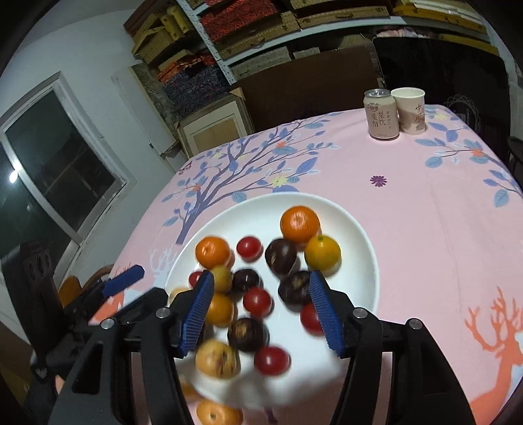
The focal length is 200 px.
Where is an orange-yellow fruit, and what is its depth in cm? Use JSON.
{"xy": [300, 222], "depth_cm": 21.3}
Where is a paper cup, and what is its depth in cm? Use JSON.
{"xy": [409, 99], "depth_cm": 23.6}
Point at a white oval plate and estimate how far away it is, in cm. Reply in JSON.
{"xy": [314, 365], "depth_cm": 14.0}
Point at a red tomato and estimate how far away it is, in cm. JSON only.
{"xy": [271, 360], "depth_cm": 13.9}
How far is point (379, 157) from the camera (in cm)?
29.2
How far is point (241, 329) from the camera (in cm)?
17.3
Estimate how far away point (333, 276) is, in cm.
19.5
